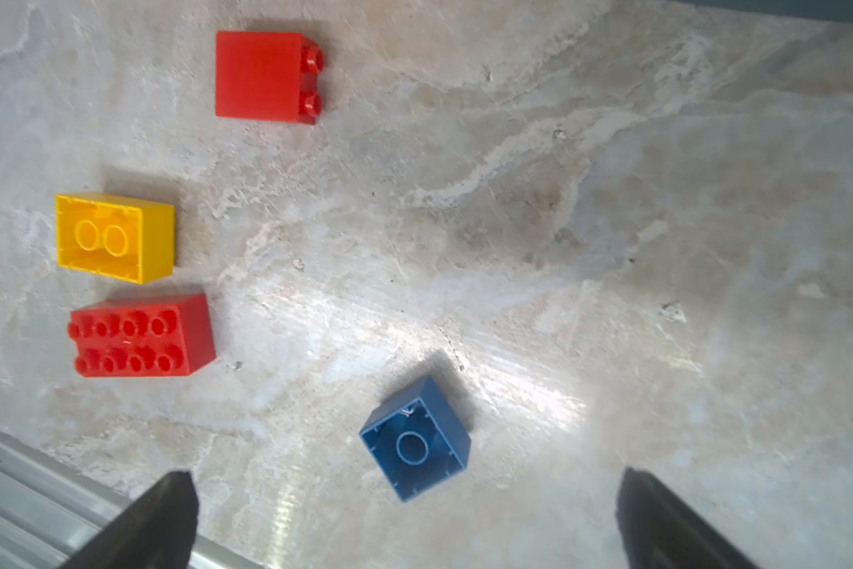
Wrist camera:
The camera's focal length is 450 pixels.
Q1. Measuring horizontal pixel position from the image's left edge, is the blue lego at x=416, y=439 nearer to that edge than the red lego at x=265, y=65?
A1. No.

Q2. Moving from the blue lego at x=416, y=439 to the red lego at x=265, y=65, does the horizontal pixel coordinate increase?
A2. No.

